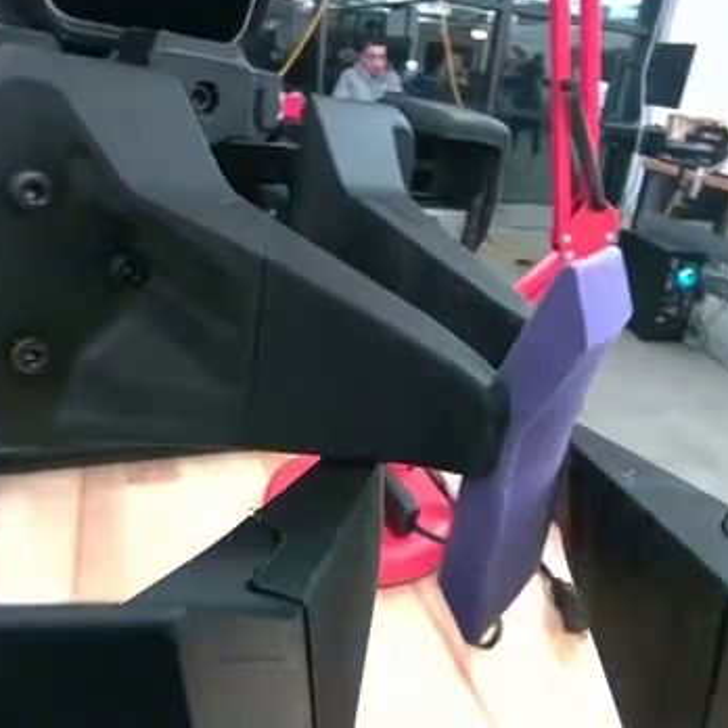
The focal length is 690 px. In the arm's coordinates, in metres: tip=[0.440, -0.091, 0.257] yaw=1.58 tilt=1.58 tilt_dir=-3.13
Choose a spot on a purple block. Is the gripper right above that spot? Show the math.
Purple block: at (507, 498)
Spot straight below the gripper: (481, 462)
Offset right in the image ≈ 0.001 m
Offset up in the image ≈ -0.022 m
Image right, in the arm's axes = (cos(yaw), sin(yaw)) = (cos(1.58), sin(1.58)) = (-0.009, 1.000)
Image up, in the arm's axes = (-sin(yaw), cos(yaw)) = (-1.000, -0.009)
Move = offset right × image right + offset up × image up = 0.001 × (-0.009, 1.000) + (-0.022) × (-1.000, -0.009) = (0.022, 0.001) m
New position = tip + move = (0.440, -0.091) + (0.022, 0.001) = (0.462, -0.090) m
Length of the move = √(0.022² + 0.001²) = 0.022 m
Lined up (within 0.02 m)? 0.022 ≥ 0.02, so no
